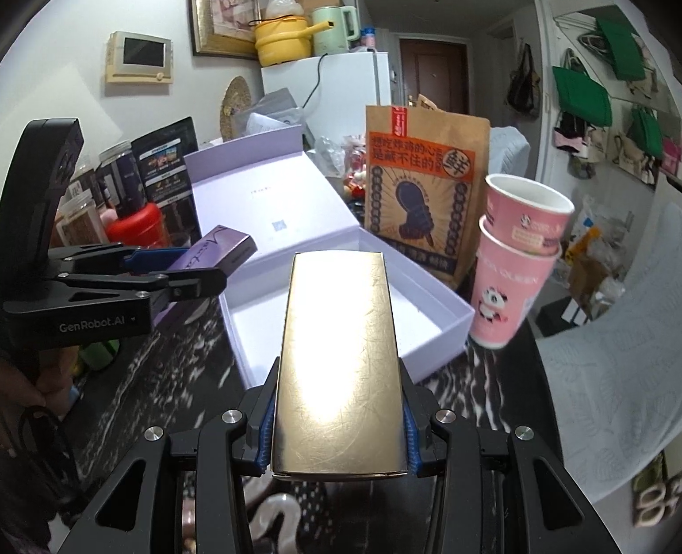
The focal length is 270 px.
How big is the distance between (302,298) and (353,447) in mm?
63

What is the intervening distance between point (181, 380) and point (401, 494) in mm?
263

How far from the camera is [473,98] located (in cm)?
265.9

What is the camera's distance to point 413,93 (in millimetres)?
2937

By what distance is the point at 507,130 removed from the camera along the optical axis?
0.548 m

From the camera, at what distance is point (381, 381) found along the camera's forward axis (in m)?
0.090

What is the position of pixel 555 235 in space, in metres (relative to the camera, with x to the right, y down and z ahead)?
(0.173, -0.036, 0.168)

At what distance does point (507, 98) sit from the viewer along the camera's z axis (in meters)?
1.479

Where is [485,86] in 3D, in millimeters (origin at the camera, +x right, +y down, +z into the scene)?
(1608, -2152, 2174)

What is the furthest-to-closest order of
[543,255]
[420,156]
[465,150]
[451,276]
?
1. [451,276]
2. [420,156]
3. [465,150]
4. [543,255]

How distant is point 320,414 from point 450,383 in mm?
205

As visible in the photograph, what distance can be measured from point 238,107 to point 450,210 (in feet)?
2.270

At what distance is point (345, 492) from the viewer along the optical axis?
0.166 metres

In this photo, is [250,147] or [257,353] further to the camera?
[250,147]

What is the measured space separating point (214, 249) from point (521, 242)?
0.232 m

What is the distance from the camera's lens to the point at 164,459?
0.051 m

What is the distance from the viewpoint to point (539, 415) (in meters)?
0.190

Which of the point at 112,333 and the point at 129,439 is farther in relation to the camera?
the point at 129,439

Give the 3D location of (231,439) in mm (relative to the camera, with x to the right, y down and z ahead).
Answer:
(-32, 47, 65)

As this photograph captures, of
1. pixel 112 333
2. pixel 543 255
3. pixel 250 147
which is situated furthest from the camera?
pixel 250 147

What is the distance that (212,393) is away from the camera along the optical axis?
24.9cm

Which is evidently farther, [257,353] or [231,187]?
[231,187]

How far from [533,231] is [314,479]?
0.706 feet
